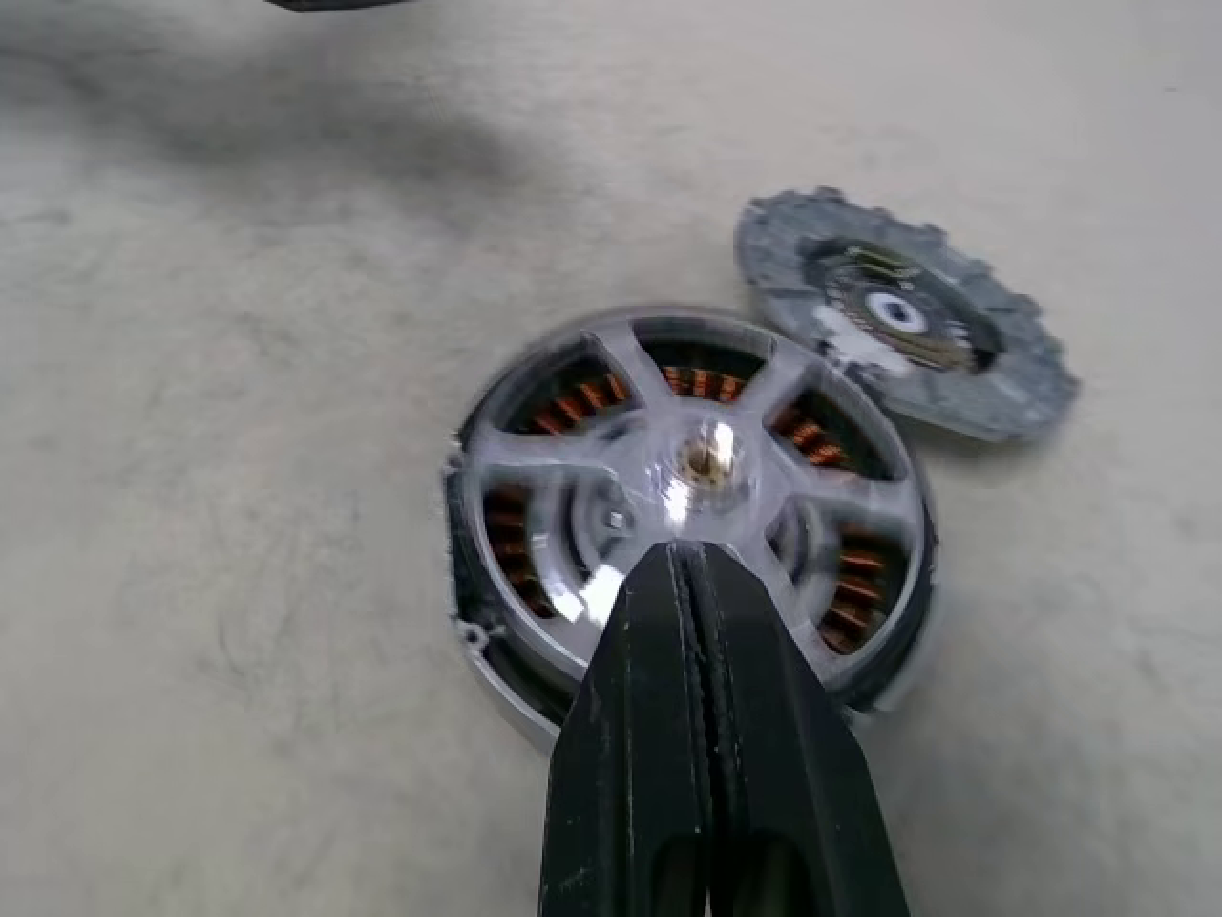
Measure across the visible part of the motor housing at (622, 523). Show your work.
Actual size: about 8.2 cm
Opposite edges: (449, 541), (928, 493)
Apparent size = sqrt((928 - 449)^2 + (541 - 493)^2) = 481 px
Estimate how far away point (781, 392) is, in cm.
13.9
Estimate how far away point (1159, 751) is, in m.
0.128
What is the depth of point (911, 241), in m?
0.190
